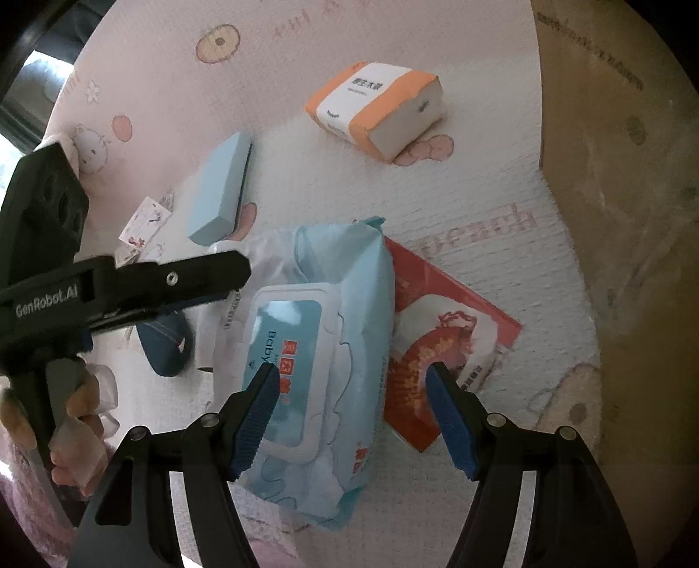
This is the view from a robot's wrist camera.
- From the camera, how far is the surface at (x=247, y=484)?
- ~11.0cm.
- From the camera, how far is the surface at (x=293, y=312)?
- ~12.7cm.
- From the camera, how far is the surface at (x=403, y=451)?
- ~11.6cm.
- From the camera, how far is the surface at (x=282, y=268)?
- ~13.5cm.
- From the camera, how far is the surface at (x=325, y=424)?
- ~10.7cm.
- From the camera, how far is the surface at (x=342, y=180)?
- ~19.1cm.
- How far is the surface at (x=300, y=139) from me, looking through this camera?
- ~24.2cm.
